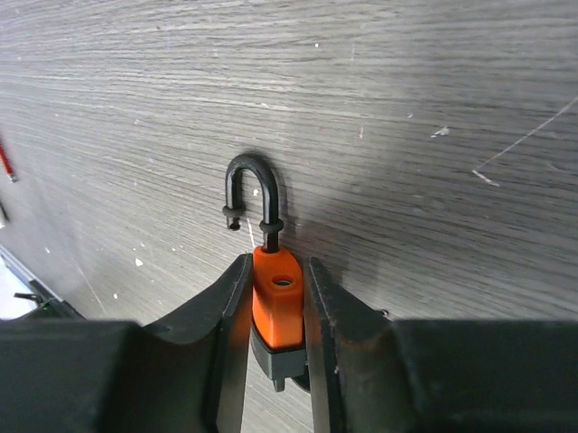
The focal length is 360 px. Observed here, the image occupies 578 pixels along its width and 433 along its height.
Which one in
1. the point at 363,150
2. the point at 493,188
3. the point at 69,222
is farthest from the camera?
the point at 69,222

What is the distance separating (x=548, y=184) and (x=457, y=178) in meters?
0.022

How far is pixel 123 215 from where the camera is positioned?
0.271 metres

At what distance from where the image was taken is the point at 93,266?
1.234 feet

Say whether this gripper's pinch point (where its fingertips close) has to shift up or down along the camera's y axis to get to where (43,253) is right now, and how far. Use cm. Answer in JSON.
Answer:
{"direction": "down", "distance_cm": 3.0}

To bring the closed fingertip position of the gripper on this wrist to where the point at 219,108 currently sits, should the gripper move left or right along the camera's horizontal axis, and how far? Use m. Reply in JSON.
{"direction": "left", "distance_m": 0.026}

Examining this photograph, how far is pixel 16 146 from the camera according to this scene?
376 millimetres

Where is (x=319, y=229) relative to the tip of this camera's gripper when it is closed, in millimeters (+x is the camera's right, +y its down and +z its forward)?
(17, -14, 1)

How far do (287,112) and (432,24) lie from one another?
2.26 inches

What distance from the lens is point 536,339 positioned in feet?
0.110

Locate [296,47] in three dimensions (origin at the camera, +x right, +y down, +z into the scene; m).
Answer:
(0.004, -0.060, 0.122)

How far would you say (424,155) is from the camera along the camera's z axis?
4.31 inches

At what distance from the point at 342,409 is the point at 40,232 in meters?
0.523

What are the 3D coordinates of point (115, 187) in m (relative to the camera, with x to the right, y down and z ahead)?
(-0.125, -0.025, 0.261)

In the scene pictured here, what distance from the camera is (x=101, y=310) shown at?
16.87 inches

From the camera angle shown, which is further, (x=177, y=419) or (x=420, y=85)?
(x=420, y=85)

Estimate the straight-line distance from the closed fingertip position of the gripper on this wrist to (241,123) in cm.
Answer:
6.2

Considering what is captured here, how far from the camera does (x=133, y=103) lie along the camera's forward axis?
0.655 ft

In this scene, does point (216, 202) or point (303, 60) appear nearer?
point (303, 60)

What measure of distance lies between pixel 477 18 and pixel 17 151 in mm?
446

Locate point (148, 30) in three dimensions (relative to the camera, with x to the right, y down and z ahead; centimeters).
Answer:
(-6.4, -9.0, 16.6)

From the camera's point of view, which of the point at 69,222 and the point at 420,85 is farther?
the point at 69,222

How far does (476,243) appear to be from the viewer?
110 millimetres

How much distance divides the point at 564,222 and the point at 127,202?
0.250 m

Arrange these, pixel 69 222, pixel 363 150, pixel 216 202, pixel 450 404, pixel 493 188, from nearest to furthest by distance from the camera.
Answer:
1. pixel 450 404
2. pixel 493 188
3. pixel 363 150
4. pixel 216 202
5. pixel 69 222

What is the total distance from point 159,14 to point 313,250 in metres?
0.126

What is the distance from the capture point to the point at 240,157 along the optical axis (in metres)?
0.157
